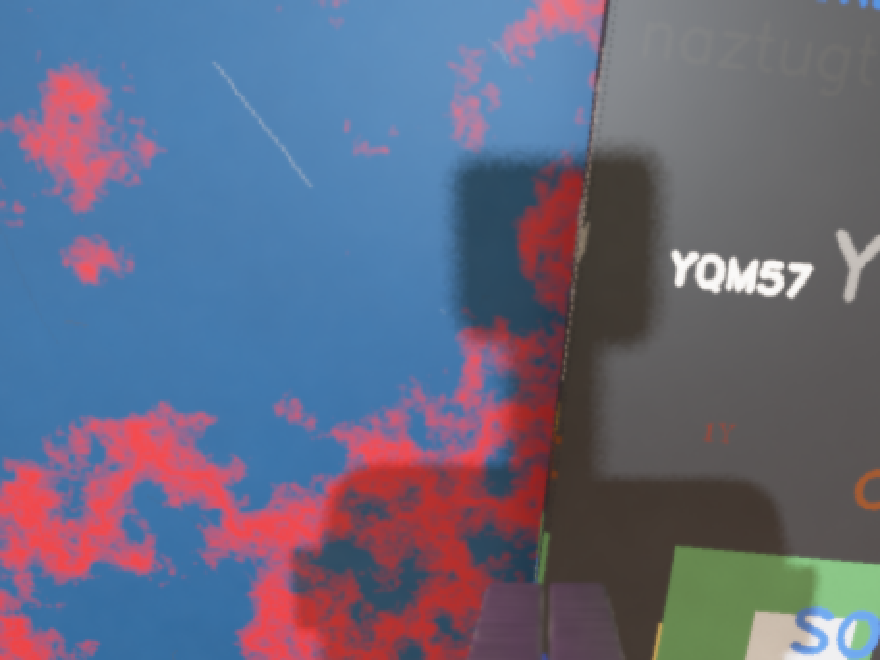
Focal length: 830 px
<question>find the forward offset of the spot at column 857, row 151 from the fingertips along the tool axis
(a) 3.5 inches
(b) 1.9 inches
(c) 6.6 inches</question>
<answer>(b) 1.9 inches</answer>
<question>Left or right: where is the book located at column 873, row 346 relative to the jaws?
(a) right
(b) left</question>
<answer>(a) right</answer>
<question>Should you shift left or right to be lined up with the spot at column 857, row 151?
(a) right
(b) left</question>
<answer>(a) right</answer>
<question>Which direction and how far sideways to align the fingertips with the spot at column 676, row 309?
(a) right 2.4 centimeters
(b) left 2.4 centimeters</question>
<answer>(a) right 2.4 centimeters</answer>
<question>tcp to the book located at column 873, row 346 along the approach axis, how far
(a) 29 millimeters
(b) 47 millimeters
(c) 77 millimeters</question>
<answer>(b) 47 millimeters</answer>
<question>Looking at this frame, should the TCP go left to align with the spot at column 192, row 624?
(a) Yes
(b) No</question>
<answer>(a) Yes</answer>
